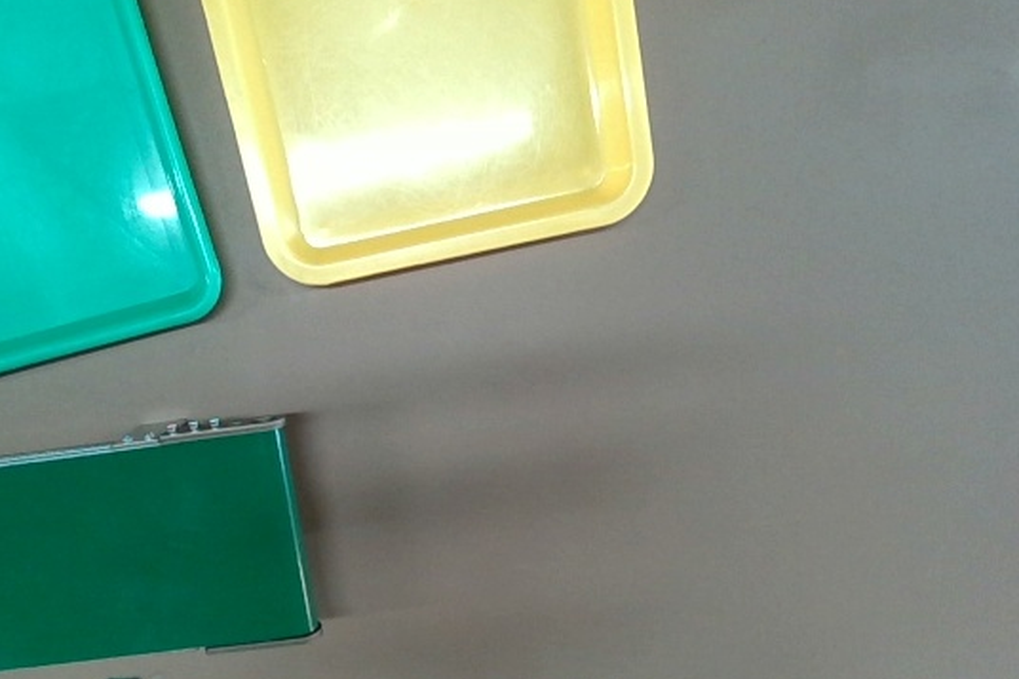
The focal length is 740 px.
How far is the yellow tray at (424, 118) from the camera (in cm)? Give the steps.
True size ≈ 26.6 cm
Opposite edges: (238, 133), (641, 82)
Size in the image = √((641 - 238)² + (133 - 82)²) = 406 px
Depth = focal length × true size / size in the image = 740 × 26.6 / 406 = 48.5 cm
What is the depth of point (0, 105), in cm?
49.9
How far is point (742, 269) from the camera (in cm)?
52.7
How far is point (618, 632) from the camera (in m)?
0.596
